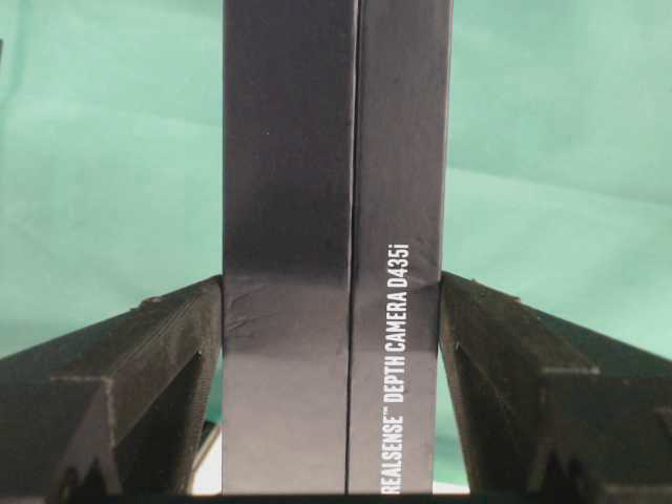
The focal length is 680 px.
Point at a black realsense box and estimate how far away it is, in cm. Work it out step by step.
Location: (290, 58)
Edges: (224, 246), (349, 247)
Span in the image = sqrt((349 - 224)^2 + (247 - 246)^2) = 125 px
Real span ≈ 2.7 cm
Depth = focal length * real span / span in the image = 680 * 2.7 / 125 = 14.7 cm
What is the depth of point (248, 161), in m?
0.14
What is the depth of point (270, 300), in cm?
15.1
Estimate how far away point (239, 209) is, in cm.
14.6
